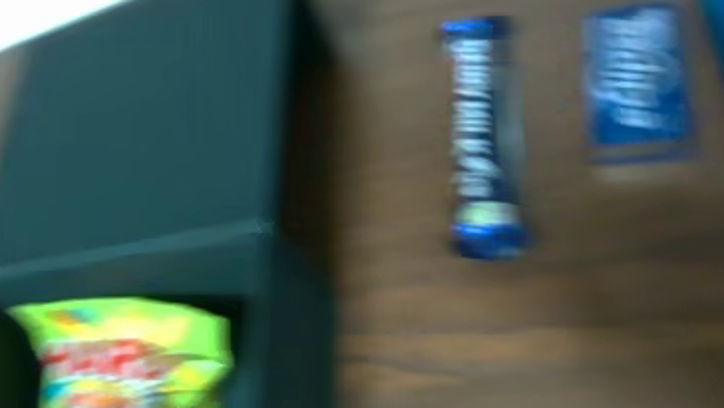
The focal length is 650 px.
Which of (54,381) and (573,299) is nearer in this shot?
(573,299)

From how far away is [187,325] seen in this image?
0.32 metres

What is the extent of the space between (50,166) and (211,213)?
0.13 m

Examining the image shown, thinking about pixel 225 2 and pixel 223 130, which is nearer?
pixel 223 130

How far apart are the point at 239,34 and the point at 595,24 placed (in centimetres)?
18.0

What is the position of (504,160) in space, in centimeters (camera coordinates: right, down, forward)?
(6.7, -2.0, 31.9)

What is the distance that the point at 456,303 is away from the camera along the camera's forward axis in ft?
1.04

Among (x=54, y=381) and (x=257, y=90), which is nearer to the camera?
(x=257, y=90)

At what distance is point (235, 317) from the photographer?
34.0 centimetres

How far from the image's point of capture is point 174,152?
12.54 inches

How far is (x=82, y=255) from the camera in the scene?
308mm

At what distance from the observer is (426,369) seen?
307 millimetres

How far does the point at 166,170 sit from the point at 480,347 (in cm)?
17.4

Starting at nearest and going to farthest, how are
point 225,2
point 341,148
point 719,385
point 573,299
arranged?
point 719,385 → point 573,299 → point 225,2 → point 341,148

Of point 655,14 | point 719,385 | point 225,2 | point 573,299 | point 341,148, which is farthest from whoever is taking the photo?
point 341,148

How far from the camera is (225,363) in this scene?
0.30 m

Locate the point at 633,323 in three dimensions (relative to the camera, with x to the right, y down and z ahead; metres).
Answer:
(0.116, 0.052, 0.287)

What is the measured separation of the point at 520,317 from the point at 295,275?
10.6 centimetres

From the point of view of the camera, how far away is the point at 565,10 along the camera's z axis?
1.233ft

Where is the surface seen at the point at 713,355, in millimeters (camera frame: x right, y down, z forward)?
(141, 61, 271)

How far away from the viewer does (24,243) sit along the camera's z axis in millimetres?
327

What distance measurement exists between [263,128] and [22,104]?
19.1 cm

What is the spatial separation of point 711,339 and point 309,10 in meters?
0.27
